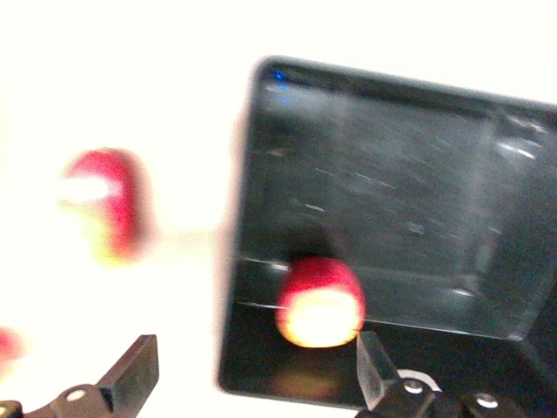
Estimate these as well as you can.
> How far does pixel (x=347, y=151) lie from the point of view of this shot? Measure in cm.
Estimated at 28.6 centimetres.
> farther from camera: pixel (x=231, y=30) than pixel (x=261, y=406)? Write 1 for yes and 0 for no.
0
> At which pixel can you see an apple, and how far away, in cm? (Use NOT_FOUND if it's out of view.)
(x=319, y=300), 27.9 centimetres
